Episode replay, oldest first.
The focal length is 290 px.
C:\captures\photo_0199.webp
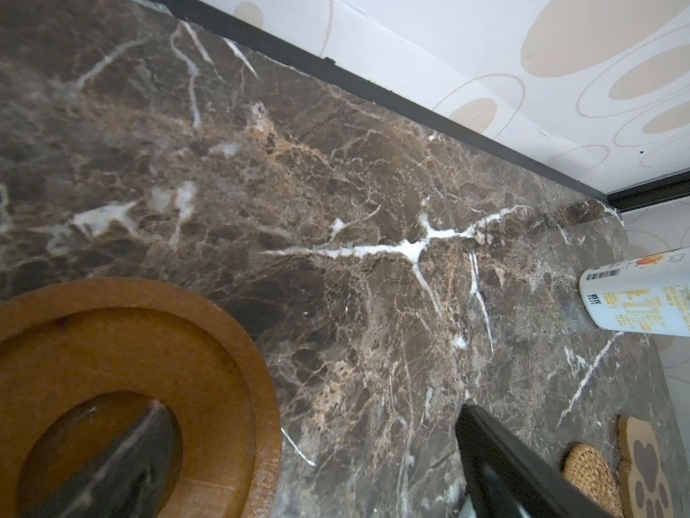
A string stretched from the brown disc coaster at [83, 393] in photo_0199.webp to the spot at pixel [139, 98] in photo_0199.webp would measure 10 centimetres.
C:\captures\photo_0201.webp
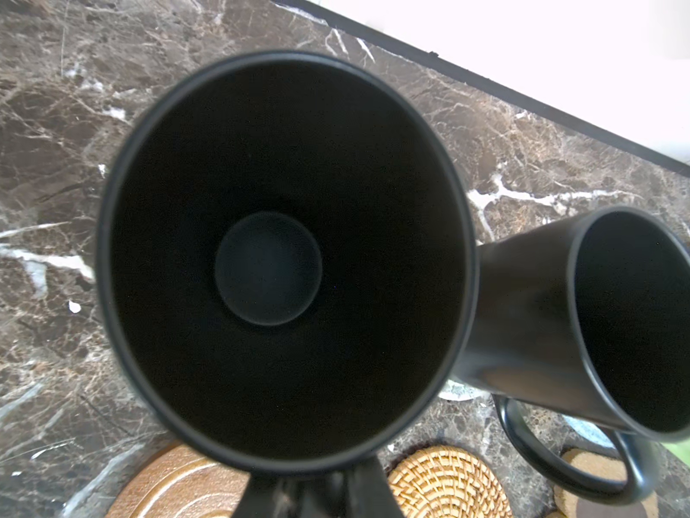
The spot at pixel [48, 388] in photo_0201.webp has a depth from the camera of 13 centimetres.
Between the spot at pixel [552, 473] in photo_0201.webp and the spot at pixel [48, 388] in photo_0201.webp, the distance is 26 centimetres.
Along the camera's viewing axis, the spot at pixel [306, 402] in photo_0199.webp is 13 centimetres out.
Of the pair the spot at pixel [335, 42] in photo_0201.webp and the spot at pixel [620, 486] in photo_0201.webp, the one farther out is the spot at pixel [335, 42] in photo_0201.webp.
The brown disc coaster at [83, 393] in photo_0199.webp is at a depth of 8 centimetres.
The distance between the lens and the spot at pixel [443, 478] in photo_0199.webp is 17 centimetres.
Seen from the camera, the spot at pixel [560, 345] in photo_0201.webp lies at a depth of 11 centimetres.
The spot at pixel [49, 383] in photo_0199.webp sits 7 centimetres from the camera.
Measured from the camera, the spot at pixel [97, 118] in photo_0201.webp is 15 centimetres away.
